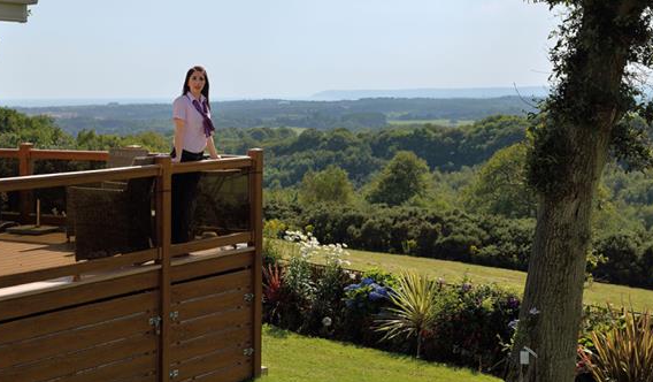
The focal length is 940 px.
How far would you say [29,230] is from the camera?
7.83 meters

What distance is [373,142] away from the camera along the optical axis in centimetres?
4249

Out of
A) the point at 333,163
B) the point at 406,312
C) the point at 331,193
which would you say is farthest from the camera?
the point at 333,163

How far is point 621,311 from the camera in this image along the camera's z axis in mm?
10744

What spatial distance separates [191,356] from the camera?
325 inches

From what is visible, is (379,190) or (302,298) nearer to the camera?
(302,298)

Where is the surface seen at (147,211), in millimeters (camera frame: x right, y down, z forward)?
(-1486, 166, 7838)

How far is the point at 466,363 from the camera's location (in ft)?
37.2

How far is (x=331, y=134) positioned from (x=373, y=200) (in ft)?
27.8

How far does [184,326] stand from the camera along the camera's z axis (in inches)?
322

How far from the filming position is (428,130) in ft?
141

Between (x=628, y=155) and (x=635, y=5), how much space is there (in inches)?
66.6

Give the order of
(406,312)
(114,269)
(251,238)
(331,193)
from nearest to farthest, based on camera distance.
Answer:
(114,269)
(251,238)
(406,312)
(331,193)

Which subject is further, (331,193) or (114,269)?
(331,193)

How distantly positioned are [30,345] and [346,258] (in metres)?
8.72

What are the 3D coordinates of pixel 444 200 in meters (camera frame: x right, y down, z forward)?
(4.17, 0.34, 33.25)

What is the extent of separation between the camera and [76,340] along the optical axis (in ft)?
23.7

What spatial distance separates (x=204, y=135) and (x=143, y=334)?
71.7 inches

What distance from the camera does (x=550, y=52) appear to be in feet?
29.7

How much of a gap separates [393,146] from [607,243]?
23774 millimetres

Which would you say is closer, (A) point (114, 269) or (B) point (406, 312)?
(A) point (114, 269)

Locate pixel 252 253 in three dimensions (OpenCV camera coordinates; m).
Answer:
(-0.71, 0.60, 8.99)

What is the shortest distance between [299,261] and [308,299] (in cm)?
58
